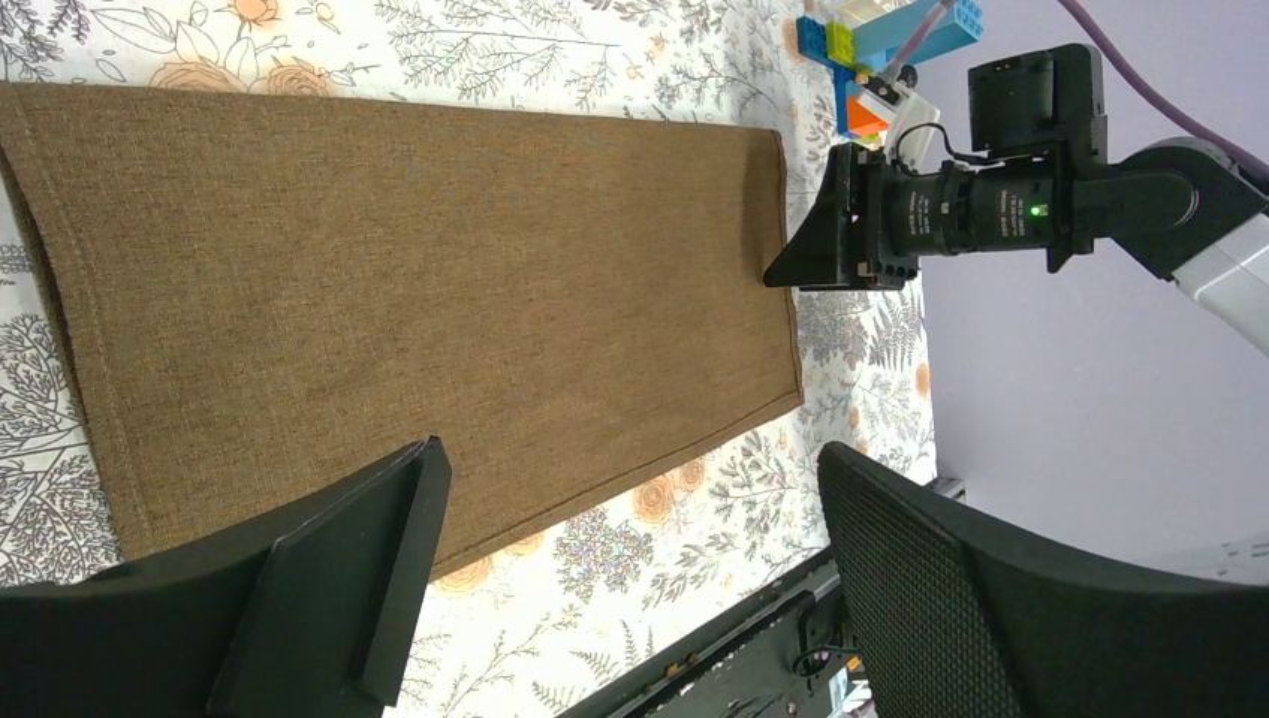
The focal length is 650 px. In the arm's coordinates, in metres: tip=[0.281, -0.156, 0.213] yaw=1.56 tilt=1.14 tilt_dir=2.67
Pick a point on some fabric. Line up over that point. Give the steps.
Fabric: at (407, 272)
Spot straight below the gripper: (323, 429)
Gap right in the image ≈ 0.037 m
Gap up in the image ≈ 0.078 m
Image right, in the arm's axes = (cos(yaw), sin(yaw)) = (cos(1.56), sin(1.56)) = (0.011, 1.000)
Image up, in the arm's axes = (-sin(yaw), cos(yaw)) = (-1.000, 0.011)
Move = gap right * image right + gap up * image up = 0.037 * (0.011, 1.000) + 0.078 * (-1.000, 0.011) = (-0.078, 0.038) m
Goal = tip + move = (0.281, -0.156) + (-0.078, 0.038) = (0.203, -0.118) m
Length of the move = sqrt((-0.078)^2 + 0.038^2) = 0.087 m
Lined up before moving (within 0.02 m)? 0.087 >= 0.02, so no
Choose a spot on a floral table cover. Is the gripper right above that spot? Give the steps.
Floral table cover: at (561, 609)
Spot straight below the gripper: (323, 429)
Gap right in the image ≈ 0.141 m
Gap up in the image ≈ -0.108 m
Image right, in the arm's axes = (cos(yaw), sin(yaw)) = (cos(1.56), sin(1.56)) = (0.011, 1.000)
Image up, in the arm's axes = (-sin(yaw), cos(yaw)) = (-1.000, 0.011)
Move = gap right * image right + gap up * image up = 0.141 * (0.011, 1.000) + (-0.108) * (-1.000, 0.011) = (0.110, 0.140) m
Goal = tip + move = (0.281, -0.156) + (0.110, 0.140) = (0.391, -0.016) m
Length of the move = sqrt(0.110^2 + 0.140^2) = 0.178 m
Lined up (within 0.02 m)? 0.178 >= 0.02, so no
